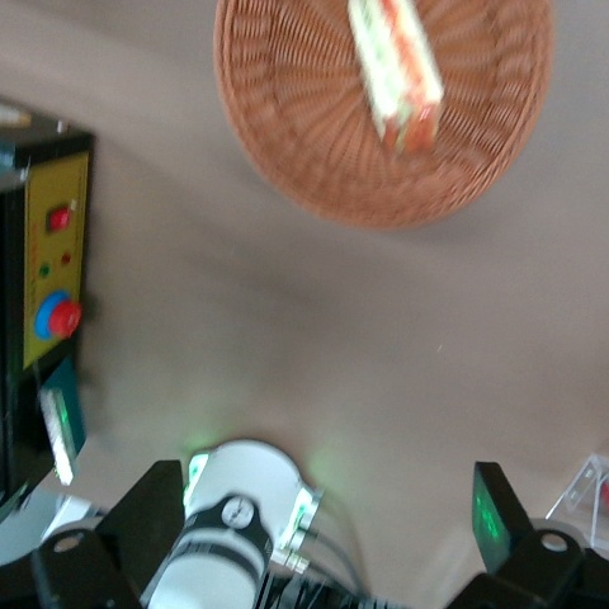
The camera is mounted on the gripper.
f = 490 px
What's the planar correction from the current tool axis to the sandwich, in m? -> 0.034 right; 0.198 up
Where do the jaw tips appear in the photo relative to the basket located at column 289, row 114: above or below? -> below
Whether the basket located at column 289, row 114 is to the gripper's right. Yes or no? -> no
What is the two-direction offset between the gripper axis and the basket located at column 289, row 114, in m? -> 0.065 left; 0.191 up
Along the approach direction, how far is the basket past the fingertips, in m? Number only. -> 0.363
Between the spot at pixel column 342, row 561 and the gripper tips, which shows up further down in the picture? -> the spot at pixel column 342, row 561
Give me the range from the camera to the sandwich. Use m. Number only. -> 0.374
